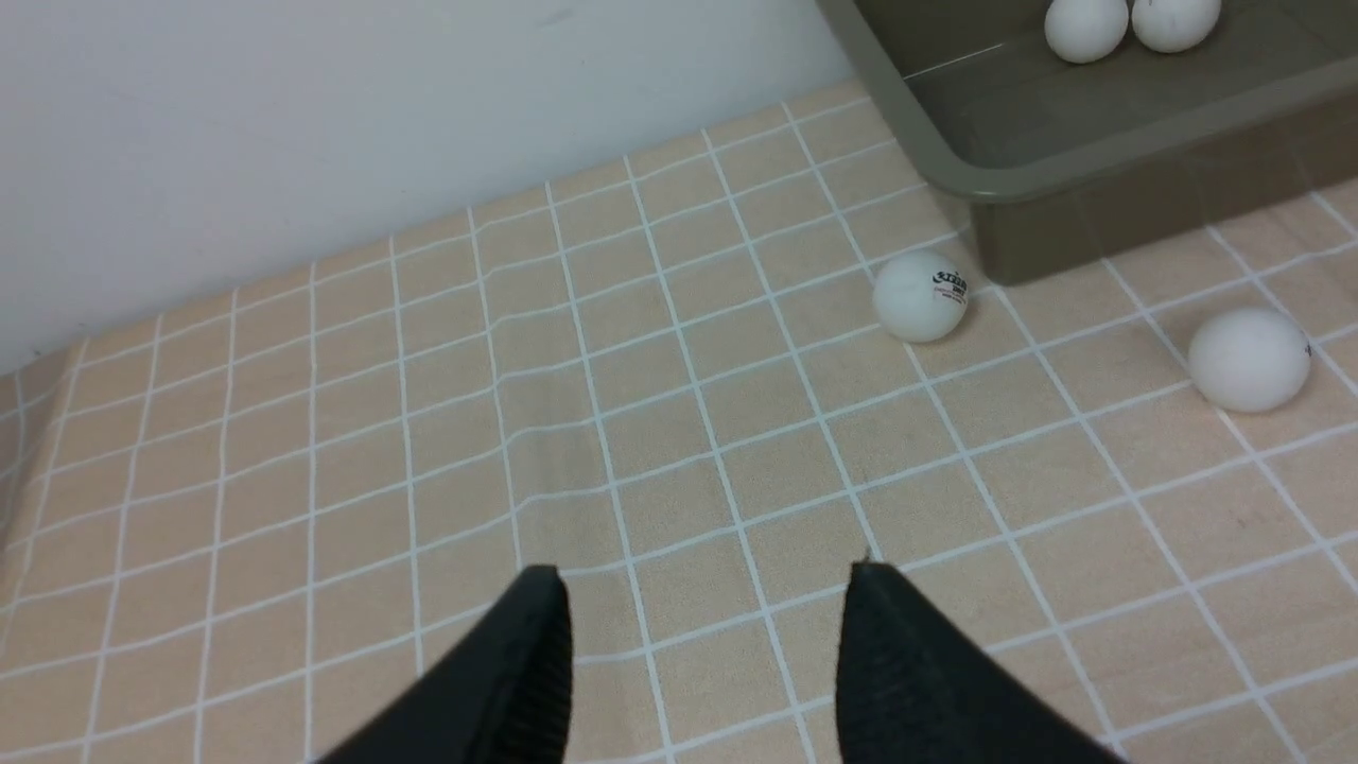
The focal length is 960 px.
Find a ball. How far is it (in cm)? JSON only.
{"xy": [1247, 348], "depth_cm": 34.6}
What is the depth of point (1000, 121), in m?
0.494
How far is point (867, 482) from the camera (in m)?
0.387
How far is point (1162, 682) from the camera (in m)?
0.317
